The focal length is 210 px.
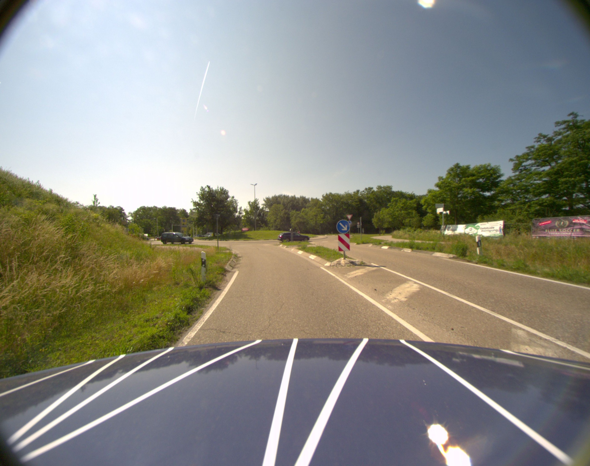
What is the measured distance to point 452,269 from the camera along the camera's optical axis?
25.6 ft

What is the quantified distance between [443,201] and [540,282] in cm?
2084

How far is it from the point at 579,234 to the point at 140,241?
94.7ft

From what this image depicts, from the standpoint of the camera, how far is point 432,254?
11.1m

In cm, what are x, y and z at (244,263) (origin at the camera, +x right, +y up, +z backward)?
(-289, -156, -1165)

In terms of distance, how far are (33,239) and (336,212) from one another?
219 feet

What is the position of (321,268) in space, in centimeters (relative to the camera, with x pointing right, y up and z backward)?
(114, -148, -931)

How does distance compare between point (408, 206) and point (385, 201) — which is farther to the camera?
point (385, 201)

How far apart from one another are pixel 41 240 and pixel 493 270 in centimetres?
1441

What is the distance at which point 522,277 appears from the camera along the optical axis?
20.2 ft

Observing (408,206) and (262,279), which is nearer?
(262,279)

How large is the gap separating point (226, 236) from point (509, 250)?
118 ft

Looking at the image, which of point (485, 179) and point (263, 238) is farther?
point (263, 238)

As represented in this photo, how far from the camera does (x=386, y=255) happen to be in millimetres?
12616

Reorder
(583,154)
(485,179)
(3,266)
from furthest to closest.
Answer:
(583,154), (485,179), (3,266)

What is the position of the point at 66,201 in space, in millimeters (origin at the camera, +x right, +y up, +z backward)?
(-12220, 1786, -11031)

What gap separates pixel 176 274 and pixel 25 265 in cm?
400

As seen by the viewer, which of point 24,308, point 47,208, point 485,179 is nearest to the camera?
point 24,308

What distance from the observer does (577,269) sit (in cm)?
736

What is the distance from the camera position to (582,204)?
117 feet

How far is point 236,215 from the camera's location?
1889 inches

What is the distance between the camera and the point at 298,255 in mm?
14146

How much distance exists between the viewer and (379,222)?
52.2 metres
